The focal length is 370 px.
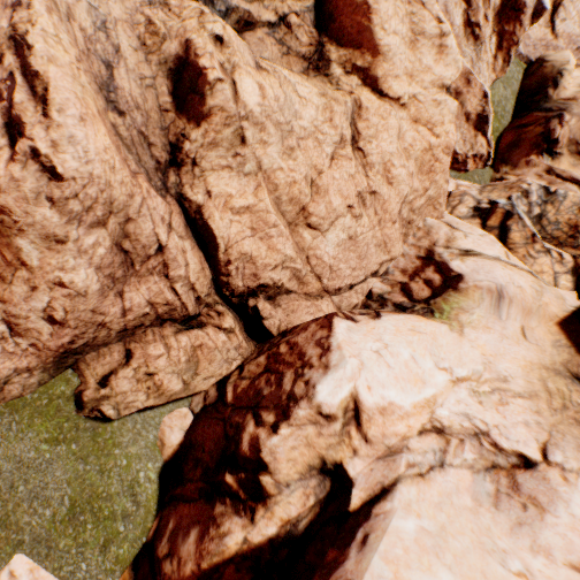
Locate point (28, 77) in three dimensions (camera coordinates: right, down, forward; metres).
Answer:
(-3.48, -2.80, 5.10)

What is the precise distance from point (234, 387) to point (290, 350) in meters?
1.23

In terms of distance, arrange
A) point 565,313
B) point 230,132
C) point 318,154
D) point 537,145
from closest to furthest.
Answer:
point 230,132
point 318,154
point 565,313
point 537,145

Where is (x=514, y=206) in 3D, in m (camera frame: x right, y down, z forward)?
(5.33, -1.95, 8.89)

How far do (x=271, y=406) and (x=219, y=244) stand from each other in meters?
3.18

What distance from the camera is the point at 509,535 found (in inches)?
184

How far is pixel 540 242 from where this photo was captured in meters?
8.46

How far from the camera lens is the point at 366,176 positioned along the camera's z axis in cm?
776

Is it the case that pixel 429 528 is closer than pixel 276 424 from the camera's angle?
Yes

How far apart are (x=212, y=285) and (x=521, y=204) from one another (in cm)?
766

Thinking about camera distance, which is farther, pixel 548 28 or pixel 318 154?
pixel 548 28

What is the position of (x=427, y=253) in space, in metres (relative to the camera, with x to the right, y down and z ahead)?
(3.00, -0.77, 8.12)

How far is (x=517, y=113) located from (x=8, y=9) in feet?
40.9

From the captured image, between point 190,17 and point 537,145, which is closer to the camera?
point 190,17

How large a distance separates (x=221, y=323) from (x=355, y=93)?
209 inches

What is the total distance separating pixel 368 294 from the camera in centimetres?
814

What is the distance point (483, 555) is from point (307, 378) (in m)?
3.08

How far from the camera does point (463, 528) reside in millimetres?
4529

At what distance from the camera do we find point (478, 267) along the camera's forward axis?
756cm

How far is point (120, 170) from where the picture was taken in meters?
5.70

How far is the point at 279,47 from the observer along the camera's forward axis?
776cm

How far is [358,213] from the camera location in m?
7.76

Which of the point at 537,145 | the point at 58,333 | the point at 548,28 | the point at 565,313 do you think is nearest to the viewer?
the point at 58,333
